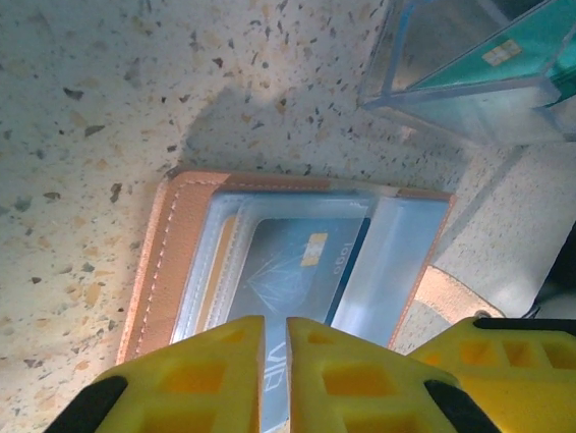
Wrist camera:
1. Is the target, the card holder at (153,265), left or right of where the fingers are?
left
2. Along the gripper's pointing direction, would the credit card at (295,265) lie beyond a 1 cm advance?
yes
